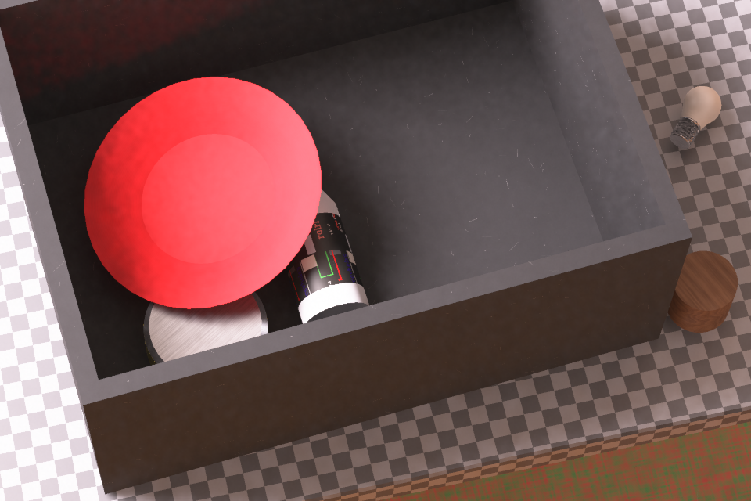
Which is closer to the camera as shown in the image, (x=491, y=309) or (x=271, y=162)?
(x=491, y=309)

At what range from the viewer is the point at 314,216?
1664 mm

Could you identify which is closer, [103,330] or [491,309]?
[491,309]

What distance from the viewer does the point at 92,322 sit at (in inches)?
67.18

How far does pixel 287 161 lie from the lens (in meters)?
1.69

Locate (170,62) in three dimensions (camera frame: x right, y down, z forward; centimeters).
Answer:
(-14.6, -13.5, 174.9)

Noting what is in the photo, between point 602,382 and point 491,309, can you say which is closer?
point 491,309

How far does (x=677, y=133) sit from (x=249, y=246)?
0.32 metres

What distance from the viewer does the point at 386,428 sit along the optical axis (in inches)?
66.20

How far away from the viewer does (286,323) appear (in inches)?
67.28

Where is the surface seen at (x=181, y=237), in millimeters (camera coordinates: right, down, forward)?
(-134, -9, 1696)

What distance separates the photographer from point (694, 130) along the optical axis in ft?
5.78

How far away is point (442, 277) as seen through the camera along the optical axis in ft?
5.66

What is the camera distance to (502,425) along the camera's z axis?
1684 mm

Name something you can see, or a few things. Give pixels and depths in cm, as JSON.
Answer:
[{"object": "plate", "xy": [203, 192], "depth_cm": 170.3}]

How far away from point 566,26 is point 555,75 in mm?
76

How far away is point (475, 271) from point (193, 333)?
0.21 meters

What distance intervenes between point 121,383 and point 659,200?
0.36 m
